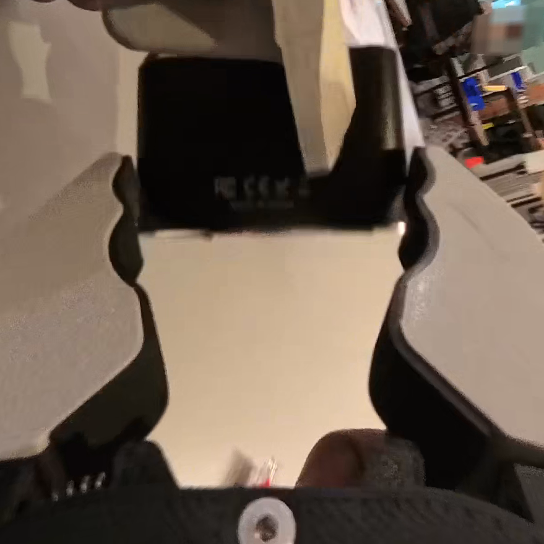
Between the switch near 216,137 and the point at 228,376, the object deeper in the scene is the point at 228,376.
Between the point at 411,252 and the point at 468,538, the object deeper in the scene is the point at 411,252.
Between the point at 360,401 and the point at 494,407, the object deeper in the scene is the point at 360,401.
